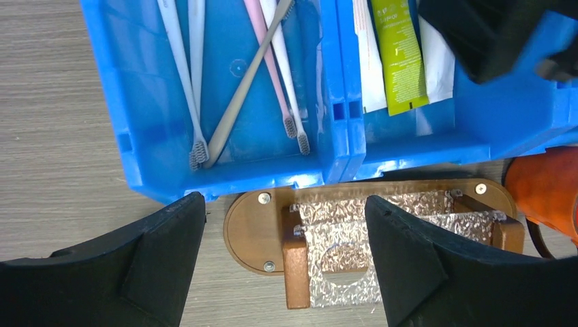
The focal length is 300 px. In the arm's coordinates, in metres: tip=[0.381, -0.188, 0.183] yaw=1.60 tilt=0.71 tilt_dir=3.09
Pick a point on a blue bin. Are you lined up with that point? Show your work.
Blue bin: at (262, 163)
Spot straight below the gripper: (276, 159)
Error right in the picture: about -0.014 m
Error up in the picture: about -0.004 m
Picture right, in the arm's axes = (cos(yaw), sin(yaw)) = (cos(1.60), sin(1.60)) = (-0.029, 1.000)
Picture up, in the arm's axes = (-sin(yaw), cos(yaw)) = (-1.000, -0.029)
Move = error right * picture right + error up * picture up = -0.014 * (-0.029, 1.000) + (-0.004) * (-1.000, -0.029) = (0.004, -0.014) m
New position = tip + move = (0.381, -0.188) + (0.004, -0.014) = (0.385, -0.202) m
Length of the move = sqrt(0.004^2 + (-0.014)^2) = 0.015 m
Lined up (within 0.02 m)? 0.015 < 0.02, so yes
